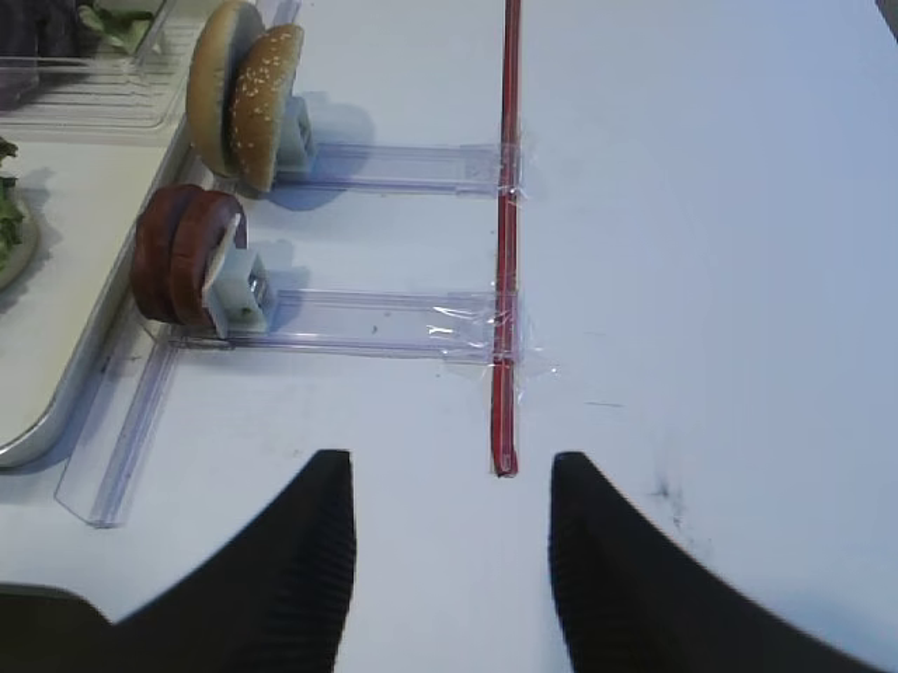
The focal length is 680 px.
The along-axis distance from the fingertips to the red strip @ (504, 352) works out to 21 cm.
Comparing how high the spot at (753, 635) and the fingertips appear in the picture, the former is lower.
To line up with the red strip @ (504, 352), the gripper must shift right.
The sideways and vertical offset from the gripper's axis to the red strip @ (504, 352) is 3 cm to the right and 7 cm down.
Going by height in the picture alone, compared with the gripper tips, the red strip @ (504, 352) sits higher.
